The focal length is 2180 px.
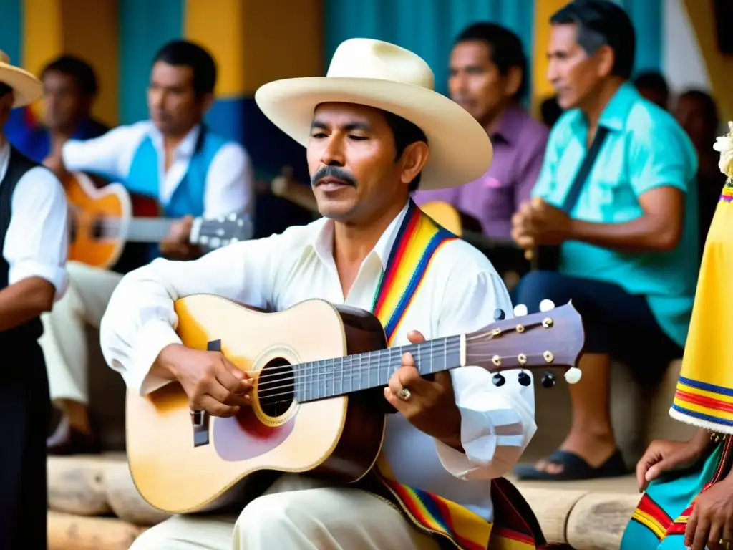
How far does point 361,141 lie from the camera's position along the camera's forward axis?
5.77m

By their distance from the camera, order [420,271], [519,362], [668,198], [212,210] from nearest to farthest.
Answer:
[519,362] → [420,271] → [668,198] → [212,210]

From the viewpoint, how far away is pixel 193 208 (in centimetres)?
1035

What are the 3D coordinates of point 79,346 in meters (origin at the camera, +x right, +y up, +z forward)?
(-1.30, -0.32, 9.85)

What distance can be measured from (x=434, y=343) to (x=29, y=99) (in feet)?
10.4

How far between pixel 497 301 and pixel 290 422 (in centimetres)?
59

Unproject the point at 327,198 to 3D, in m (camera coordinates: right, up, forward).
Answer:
(-0.10, 0.20, 5.76)

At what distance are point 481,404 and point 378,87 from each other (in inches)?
40.0

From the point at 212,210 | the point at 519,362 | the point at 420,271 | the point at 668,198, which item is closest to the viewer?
the point at 519,362

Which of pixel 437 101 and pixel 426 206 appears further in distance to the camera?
pixel 426 206

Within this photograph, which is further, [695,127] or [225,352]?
[695,127]

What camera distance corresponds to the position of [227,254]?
6.22m

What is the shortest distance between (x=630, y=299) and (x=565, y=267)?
44 cm

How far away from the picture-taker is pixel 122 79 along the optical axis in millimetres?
13808

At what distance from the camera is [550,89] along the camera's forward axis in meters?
10.8

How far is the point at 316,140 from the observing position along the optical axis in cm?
587

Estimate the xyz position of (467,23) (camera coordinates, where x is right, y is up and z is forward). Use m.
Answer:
(0.55, 1.37, 11.84)

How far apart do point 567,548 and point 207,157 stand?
16.2 feet

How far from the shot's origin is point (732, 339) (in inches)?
193

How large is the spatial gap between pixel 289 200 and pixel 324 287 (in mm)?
6372

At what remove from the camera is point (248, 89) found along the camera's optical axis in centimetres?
1240

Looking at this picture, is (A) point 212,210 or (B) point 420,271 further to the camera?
(A) point 212,210

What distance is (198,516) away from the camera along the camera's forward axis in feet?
18.6
